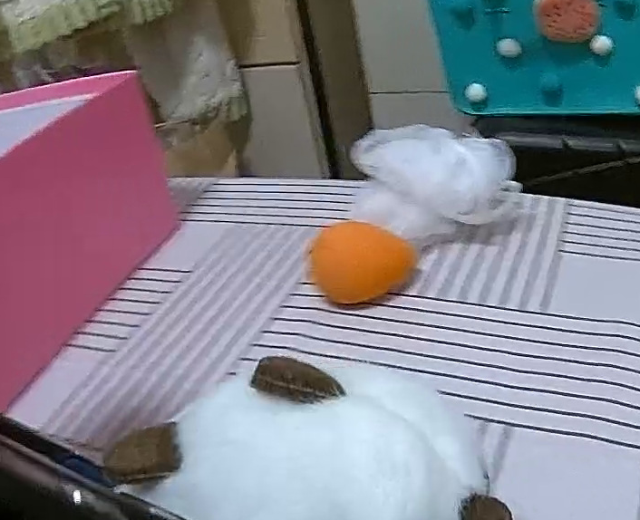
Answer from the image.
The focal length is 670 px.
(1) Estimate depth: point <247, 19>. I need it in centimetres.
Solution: Around 127.5 centimetres.
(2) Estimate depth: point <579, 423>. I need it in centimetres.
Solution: Around 24.0 centimetres.
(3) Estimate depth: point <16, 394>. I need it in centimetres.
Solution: Around 31.0 centimetres.
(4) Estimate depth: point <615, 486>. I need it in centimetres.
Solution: Around 21.1 centimetres.
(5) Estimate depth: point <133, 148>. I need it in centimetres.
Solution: Around 39.4 centimetres.
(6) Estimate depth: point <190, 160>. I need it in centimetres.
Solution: Around 123.2 centimetres.
